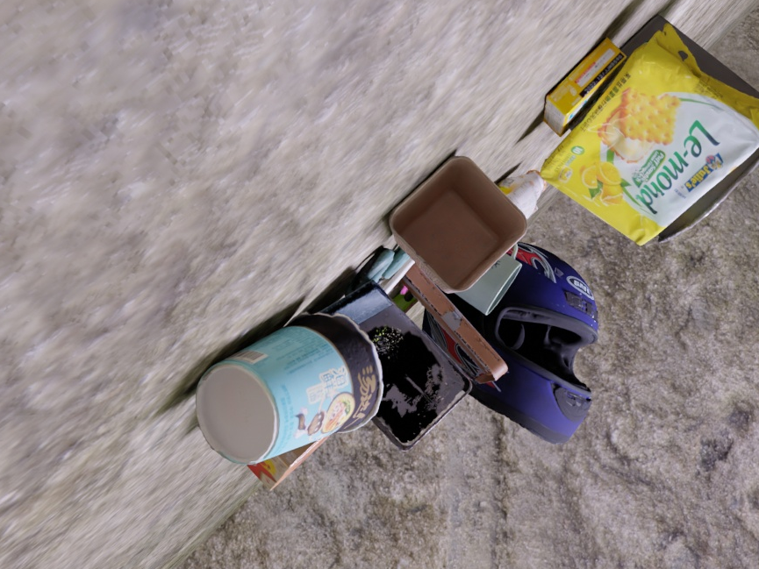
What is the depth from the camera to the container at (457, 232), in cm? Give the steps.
Edges: (415, 263), (497, 186)
Physical size across the line of sight ~ 10.0 cm
Size in the image = sqrt((497 - 415)**2 + (263 - 186)**2) = 112 px
Focal length ~ 810 px
Depth = focal length * physical size / size in the image = 810 * 10.0 / 112 = 72.3 cm
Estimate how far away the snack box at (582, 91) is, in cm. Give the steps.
Edges: (613, 43), (546, 124)
Physical size across the line of sight ~ 11.5 cm
Size in the image = sqrt((613 - 546)**2 + (124 - 43)**2) = 105 px
Depth = focal length * physical size / size in the image = 810 * 11.5 / 105 = 88.7 cm
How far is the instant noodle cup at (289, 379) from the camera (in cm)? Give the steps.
Edges: (196, 418), (377, 355)
Physical size across the line of sight ~ 15.1 cm
Size in the image = sqrt((377 - 196)**2 + (418 - 355)**2) = 192 px
Depth = focal length * physical size / size in the image = 810 * 15.1 / 192 = 63.7 cm
